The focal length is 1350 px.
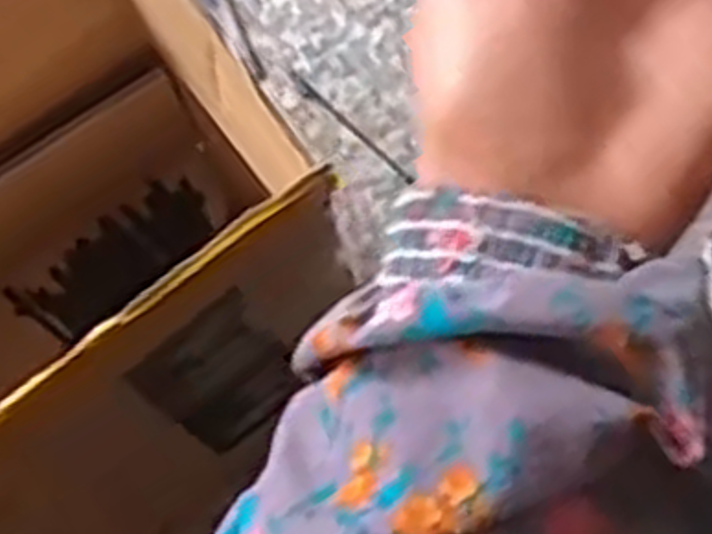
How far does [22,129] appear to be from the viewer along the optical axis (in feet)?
2.019

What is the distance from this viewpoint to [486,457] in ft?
0.862

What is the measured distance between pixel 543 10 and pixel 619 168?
0.127 feet

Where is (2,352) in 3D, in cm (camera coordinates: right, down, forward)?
(-19.9, 4.8, 79.6)

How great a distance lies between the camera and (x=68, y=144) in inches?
30.68

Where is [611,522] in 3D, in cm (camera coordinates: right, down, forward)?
(5.2, 5.2, 27.2)

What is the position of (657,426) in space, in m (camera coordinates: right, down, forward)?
(0.060, 0.032, 0.263)

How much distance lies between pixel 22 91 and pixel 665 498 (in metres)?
0.398

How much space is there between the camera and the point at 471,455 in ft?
0.867

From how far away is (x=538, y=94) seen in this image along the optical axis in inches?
11.34

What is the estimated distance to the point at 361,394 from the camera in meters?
0.286

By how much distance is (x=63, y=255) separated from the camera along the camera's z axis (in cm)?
77.7

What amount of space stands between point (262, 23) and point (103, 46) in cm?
23.4

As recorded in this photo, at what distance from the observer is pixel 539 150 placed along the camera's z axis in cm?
28.7

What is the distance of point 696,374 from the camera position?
25.9cm
